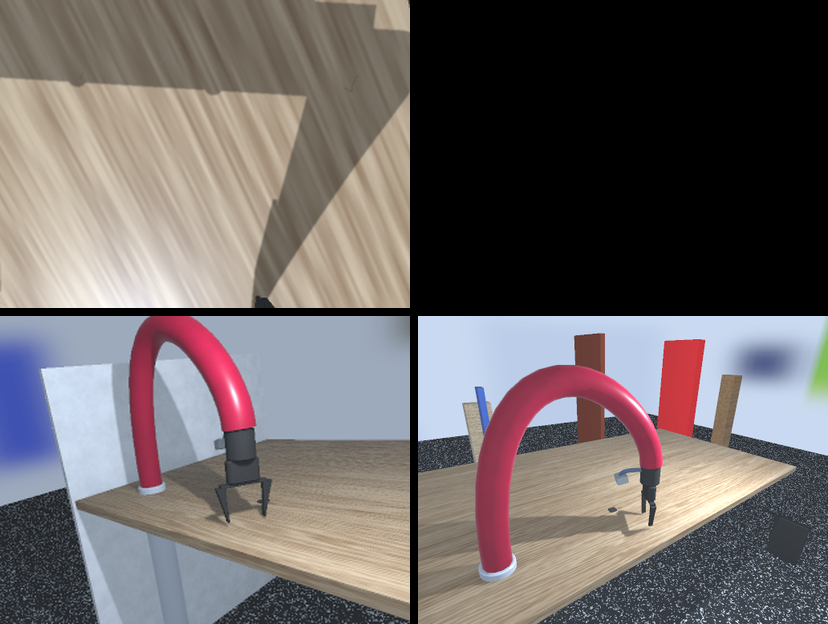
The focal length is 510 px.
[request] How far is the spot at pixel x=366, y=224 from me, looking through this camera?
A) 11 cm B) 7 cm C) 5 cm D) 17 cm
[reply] D)
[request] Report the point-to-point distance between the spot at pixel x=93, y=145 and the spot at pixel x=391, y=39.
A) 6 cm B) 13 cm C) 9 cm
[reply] C)
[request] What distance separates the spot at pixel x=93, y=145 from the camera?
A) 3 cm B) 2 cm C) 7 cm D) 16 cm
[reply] D)
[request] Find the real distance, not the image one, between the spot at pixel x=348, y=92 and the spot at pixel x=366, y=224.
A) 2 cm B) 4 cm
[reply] B)
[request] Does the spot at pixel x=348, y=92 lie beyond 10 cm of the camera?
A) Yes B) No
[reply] A)
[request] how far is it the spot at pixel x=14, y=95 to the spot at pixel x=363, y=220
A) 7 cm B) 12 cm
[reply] B)
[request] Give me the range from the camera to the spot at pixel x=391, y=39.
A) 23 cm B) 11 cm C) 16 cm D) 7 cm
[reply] C)
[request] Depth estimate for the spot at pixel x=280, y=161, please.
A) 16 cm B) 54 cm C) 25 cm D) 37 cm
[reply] A)
